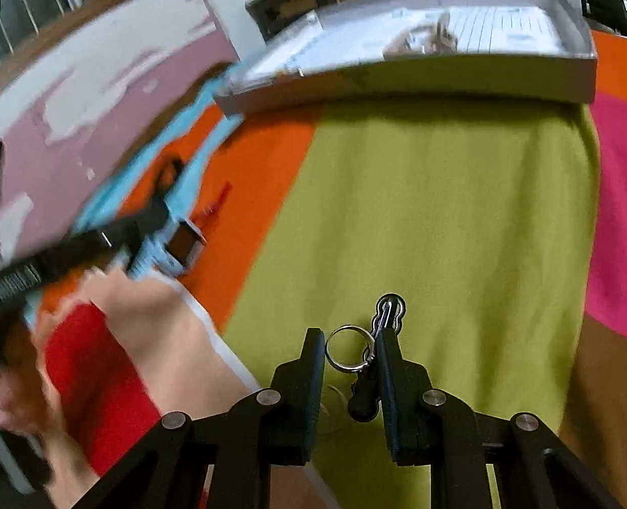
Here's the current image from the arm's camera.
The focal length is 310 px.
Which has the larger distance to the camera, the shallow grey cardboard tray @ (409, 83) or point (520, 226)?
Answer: the shallow grey cardboard tray @ (409, 83)
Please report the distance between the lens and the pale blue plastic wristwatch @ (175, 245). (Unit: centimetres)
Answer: approximately 27.3 cm
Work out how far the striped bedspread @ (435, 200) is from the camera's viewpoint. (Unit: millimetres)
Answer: approximately 187 mm
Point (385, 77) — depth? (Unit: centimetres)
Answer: approximately 18.6 cm
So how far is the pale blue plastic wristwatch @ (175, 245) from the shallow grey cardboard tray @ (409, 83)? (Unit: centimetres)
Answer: approximately 23.8 cm
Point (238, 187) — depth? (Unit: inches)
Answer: approximately 11.3 in
